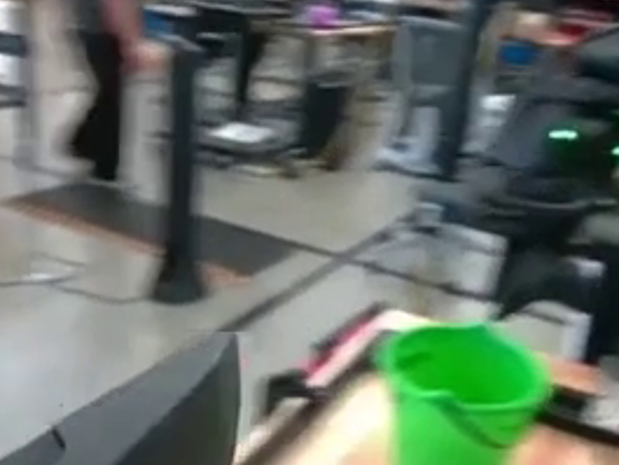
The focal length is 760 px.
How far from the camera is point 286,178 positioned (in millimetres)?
4784

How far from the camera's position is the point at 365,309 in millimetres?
3127

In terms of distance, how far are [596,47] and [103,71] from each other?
3518 millimetres

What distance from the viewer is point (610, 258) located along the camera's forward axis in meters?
1.14

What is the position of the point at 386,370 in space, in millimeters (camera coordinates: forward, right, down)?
(720, 75, 132)

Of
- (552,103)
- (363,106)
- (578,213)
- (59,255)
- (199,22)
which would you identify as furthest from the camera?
(363,106)

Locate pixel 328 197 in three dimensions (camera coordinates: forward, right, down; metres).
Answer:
(4.490, 0.120, -0.206)

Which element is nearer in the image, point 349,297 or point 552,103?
point 552,103

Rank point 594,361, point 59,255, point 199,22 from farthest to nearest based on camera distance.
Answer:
point 199,22 > point 59,255 > point 594,361

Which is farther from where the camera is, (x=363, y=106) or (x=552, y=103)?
(x=363, y=106)

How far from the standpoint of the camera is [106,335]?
277.7 centimetres

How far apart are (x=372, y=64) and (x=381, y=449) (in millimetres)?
4701

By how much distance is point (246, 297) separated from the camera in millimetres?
3157

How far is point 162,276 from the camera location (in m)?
3.07

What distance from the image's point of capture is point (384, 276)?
3469 millimetres

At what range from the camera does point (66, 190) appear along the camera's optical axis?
415.2cm

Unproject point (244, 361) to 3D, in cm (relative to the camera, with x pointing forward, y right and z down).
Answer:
(267.4, -22.2, 45.0)

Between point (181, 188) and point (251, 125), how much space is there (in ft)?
7.55

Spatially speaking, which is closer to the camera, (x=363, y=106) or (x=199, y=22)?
(x=199, y=22)

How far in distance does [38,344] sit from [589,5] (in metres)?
2.11

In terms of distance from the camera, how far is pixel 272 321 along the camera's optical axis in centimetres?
296.4

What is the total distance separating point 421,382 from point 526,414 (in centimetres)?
15.3

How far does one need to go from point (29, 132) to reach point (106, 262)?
143.8 cm
